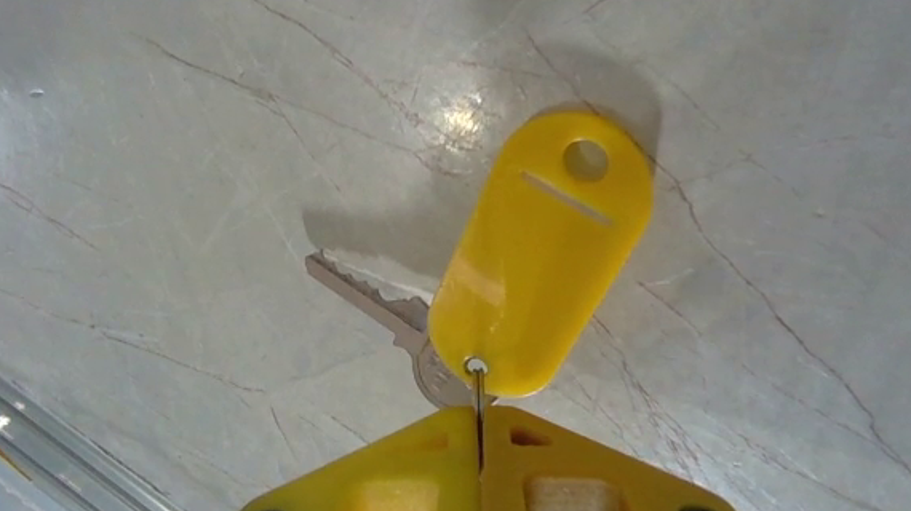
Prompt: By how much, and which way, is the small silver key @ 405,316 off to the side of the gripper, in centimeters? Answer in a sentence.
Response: The sideways correction needed to align the end effector with the small silver key @ 405,316 is 1.3 cm left.

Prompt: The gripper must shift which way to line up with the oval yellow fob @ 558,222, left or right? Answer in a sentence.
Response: In the photo, the oval yellow fob @ 558,222 is found to the right of the gripper.

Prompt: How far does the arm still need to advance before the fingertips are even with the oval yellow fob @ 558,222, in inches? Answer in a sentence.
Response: Projected onto the approach axis, the distance from the fingertips to the oval yellow fob @ 558,222 comes to 0.3 in.

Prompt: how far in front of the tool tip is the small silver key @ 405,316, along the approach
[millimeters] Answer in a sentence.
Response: The forward offset of the small silver key @ 405,316 from the gripper's fingertips along the gripper's pointing direction is 26 mm.

